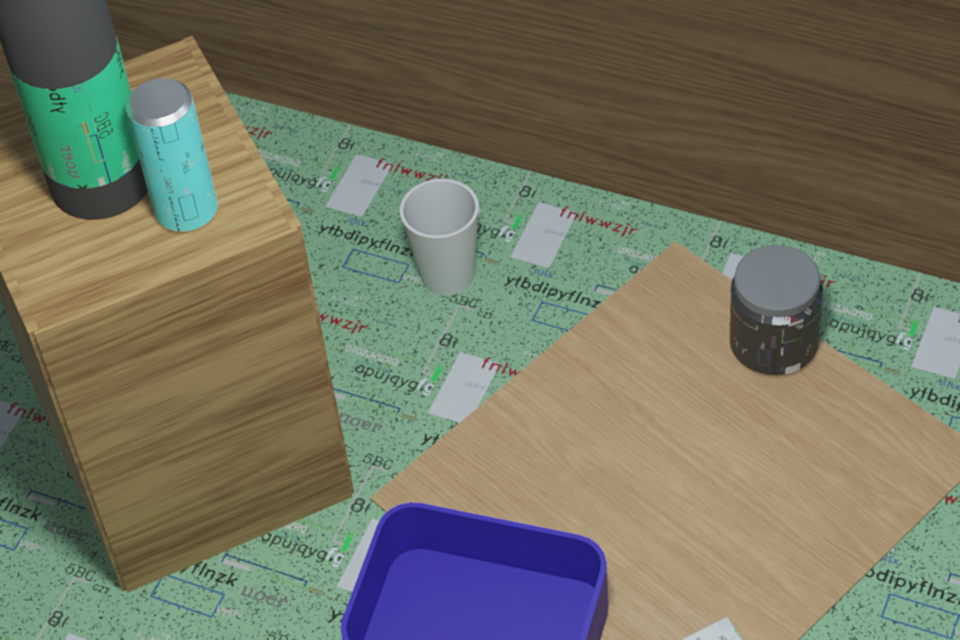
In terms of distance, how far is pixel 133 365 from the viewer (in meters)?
1.88

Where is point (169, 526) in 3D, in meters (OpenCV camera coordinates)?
(-0.286, 0.190, 2.063)

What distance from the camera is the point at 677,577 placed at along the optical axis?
207.2 cm

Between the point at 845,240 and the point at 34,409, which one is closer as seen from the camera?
the point at 34,409

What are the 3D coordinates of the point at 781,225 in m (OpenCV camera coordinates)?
(0.468, -0.147, 3.480)

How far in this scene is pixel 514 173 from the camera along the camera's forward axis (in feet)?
7.90

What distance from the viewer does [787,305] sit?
83.85 inches

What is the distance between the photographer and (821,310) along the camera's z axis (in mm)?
2181

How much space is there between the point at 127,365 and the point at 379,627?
1.194 feet

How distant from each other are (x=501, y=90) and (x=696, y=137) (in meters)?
0.34

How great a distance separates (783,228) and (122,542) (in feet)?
5.48

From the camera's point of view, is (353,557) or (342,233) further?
(342,233)

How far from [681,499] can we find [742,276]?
0.22 metres

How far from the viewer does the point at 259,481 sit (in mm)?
2075

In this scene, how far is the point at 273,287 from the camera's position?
1.89 m

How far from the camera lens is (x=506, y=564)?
6.849 ft

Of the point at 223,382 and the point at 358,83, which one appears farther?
the point at 358,83
